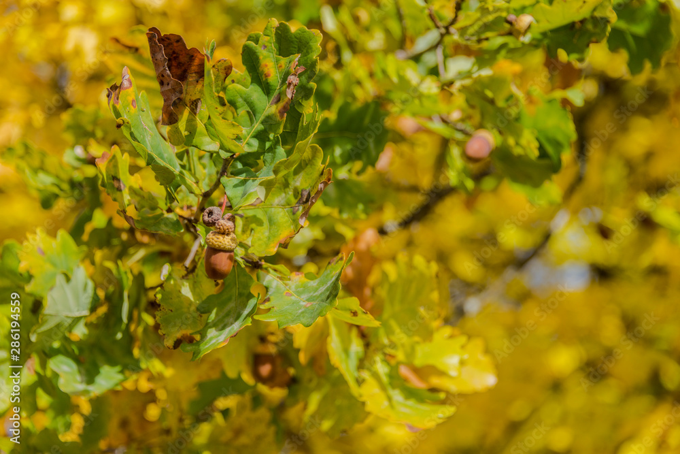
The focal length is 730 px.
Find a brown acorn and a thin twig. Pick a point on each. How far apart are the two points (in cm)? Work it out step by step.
Brown acorn: pixel (219, 244), depth ≈ 34.4 cm
Thin twig: pixel (213, 186), depth ≈ 34.7 cm
Gap in the image plane ≈ 2.8 cm
Depth gap = 34.7 - 34.4 = 0.3 cm
Distance = sqrt(gap in the image plane^2 + depth gap^2) = sqrt(2.8^2 + 0.3^2) = 2.8 cm
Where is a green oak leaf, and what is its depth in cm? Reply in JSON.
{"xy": [273, 80], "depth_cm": 34.3}
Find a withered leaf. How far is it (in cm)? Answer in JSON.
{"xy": [176, 73], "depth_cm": 33.9}
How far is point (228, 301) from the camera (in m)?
0.360
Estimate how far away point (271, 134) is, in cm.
34.6
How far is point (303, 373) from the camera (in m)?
0.501
